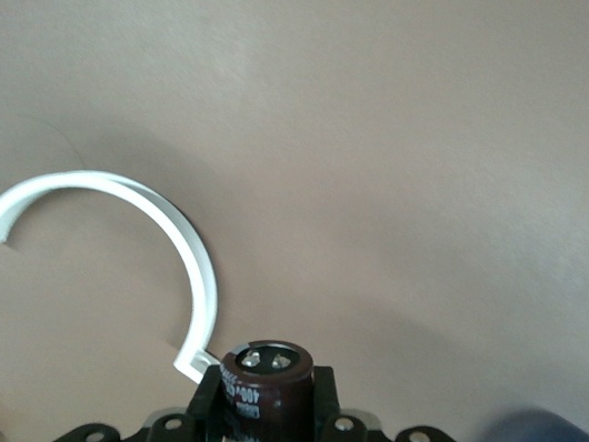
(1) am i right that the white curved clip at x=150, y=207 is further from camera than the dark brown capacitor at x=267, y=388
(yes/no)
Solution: Yes
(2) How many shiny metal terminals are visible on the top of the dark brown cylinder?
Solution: There are two metal terminals.
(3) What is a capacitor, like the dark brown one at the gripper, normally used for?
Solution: Storing electrical charge
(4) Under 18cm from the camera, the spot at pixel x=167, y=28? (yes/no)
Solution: No
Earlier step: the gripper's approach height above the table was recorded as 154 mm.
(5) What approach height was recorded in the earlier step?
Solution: The recorded approach height was 154 mm.
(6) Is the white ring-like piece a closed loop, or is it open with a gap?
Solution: Open with a gap
